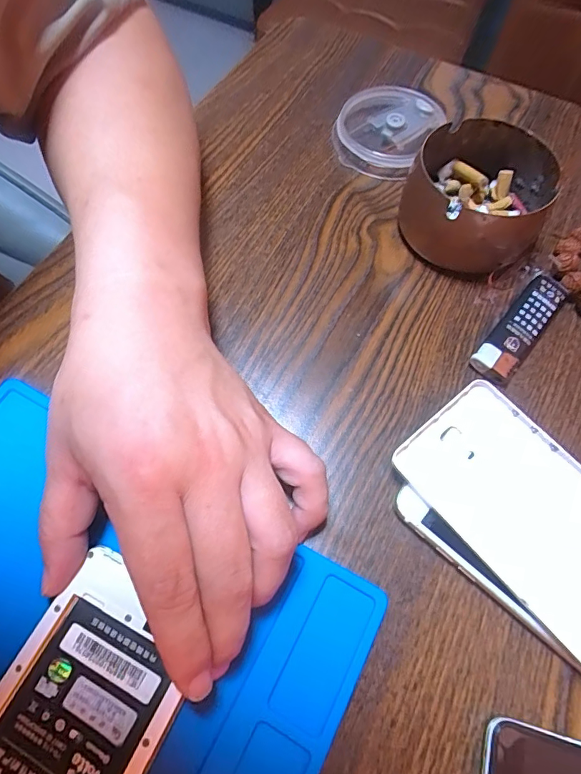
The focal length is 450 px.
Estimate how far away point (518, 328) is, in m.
0.264
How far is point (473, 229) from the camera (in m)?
0.265
